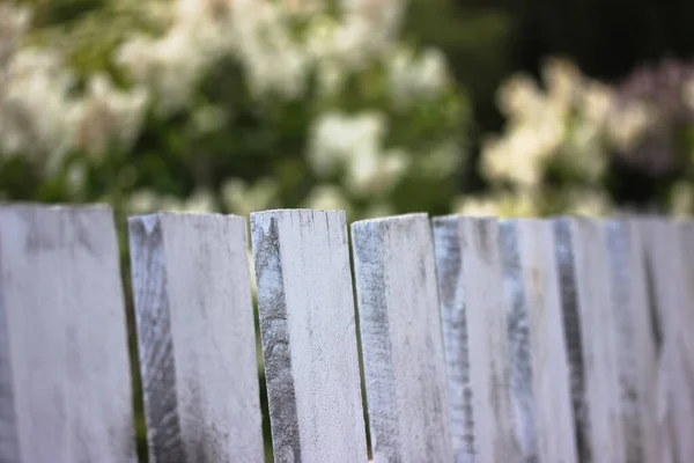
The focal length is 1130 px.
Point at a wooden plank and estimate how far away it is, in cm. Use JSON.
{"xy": [519, 342], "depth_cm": 122.6}
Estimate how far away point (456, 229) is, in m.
1.150
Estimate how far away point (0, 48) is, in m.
1.364
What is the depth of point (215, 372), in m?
1.049
